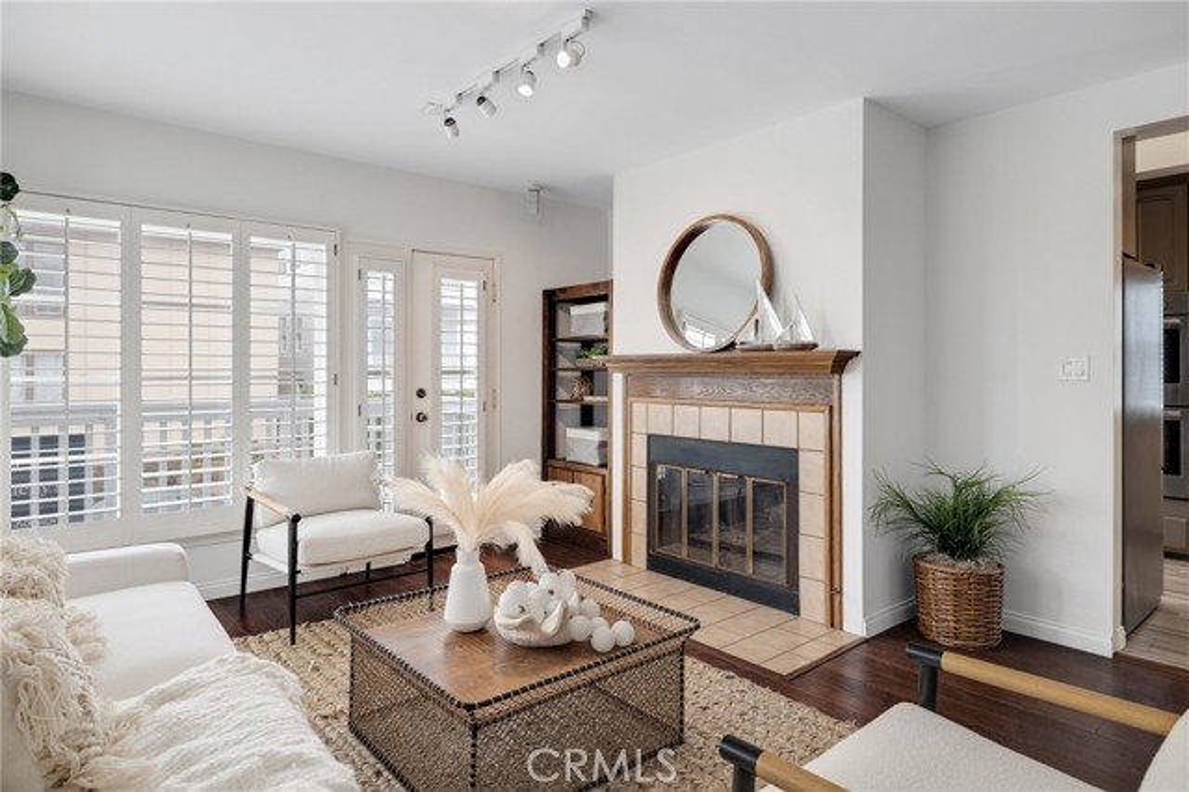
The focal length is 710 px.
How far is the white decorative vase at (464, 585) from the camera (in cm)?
224.2
